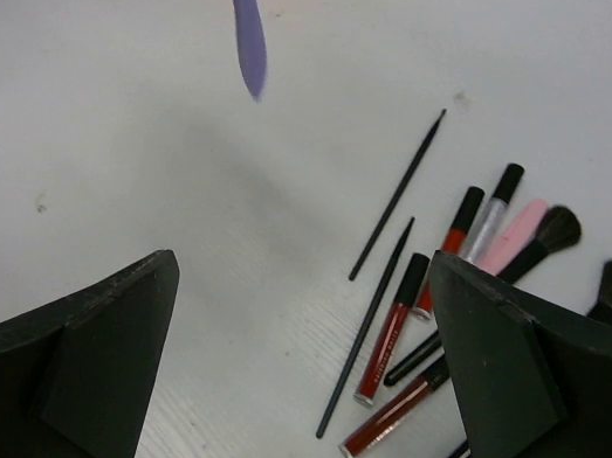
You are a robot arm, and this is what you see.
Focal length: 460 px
Best lateral move for the gripper to clear the black cap at x=513, y=174: left.
The black cap at x=513, y=174 is offset from the long black pencil at x=433, y=131, in the camera's directions, by 0.049 metres right, 0.036 metres down and 0.031 metres back.
